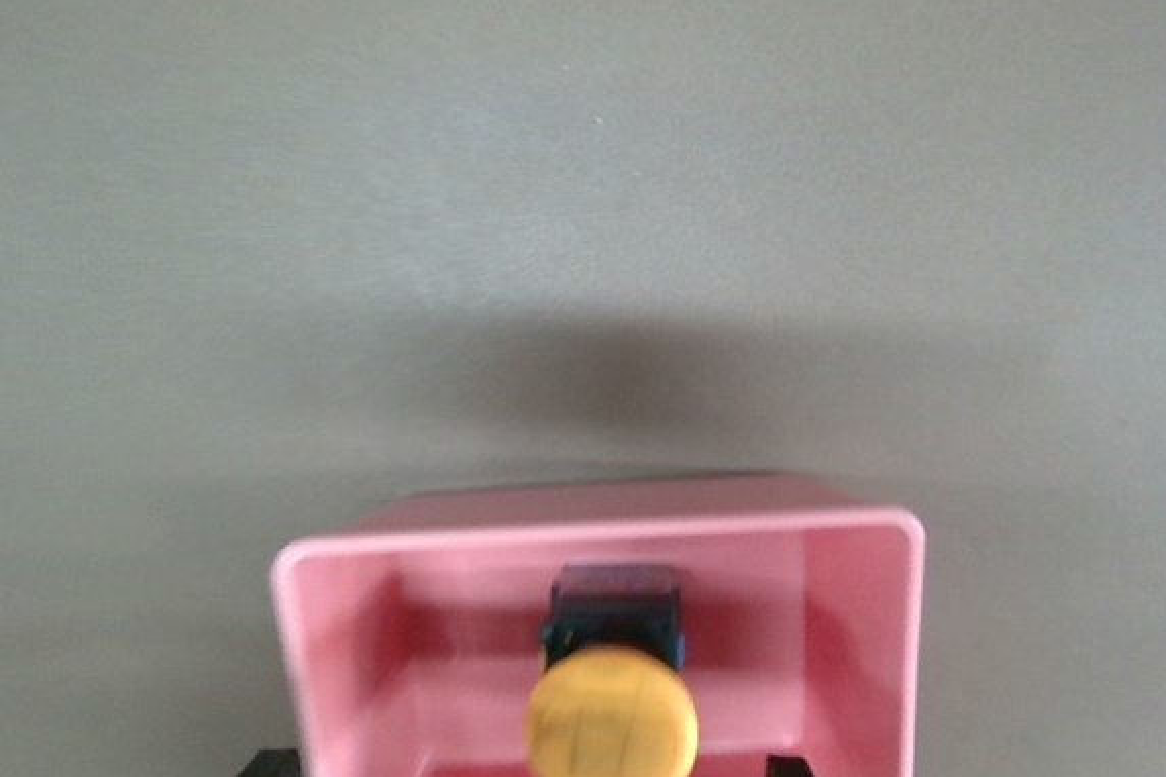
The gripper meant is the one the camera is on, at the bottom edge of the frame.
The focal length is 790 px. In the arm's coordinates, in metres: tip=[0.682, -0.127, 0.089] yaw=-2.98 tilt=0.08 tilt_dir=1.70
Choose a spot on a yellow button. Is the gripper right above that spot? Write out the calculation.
Yellow button: pixel (612, 735)
Spot straight below the gripper: (543, 748)
Error right in the picture: about 0.015 m
Error up in the picture: about 0.004 m
Picture right, in the arm's axes = (cos(yaw), sin(yaw)) = (cos(-2.98), sin(-2.98)) = (-0.987, -0.161)
Picture up, in the arm's axes = (-sin(yaw), cos(yaw)) = (0.161, -0.987)
Move = error right * picture right + error up * picture up = 0.015 * (-0.987, -0.161) + 0.004 * (0.161, -0.987) = (-0.014, -0.006) m
Goal = tip + move = (0.682, -0.127) + (-0.014, -0.006) = (0.668, -0.133) m
Distance to move = sqrt((-0.014)^2 + (-0.006)^2) = 0.015 m
Lined up (within 0.02 m)? 0.015 < 0.02, so yes
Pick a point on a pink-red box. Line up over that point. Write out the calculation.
Pink-red box: pixel (412, 612)
Spot straight below the gripper: (543, 748)
Error right in the picture: about -0.046 m
Error up in the picture: about 0.002 m
Picture right, in the arm's axes = (cos(yaw), sin(yaw)) = (cos(-2.98), sin(-2.98)) = (-0.987, -0.161)
Picture up, in the arm's axes = (-sin(yaw), cos(yaw)) = (0.161, -0.987)
Move = error right * picture right + error up * picture up = -0.046 * (-0.987, -0.161) + 0.002 * (0.161, -0.987) = (0.046, 0.005) m
Goal = tip + move = (0.682, -0.127) + (0.046, 0.005) = (0.728, -0.122) m
Distance to move = sqrt(0.046^2 + 0.005^2) = 0.046 m
Lined up already (within 0.02 m)? 0.046 >= 0.02, so no
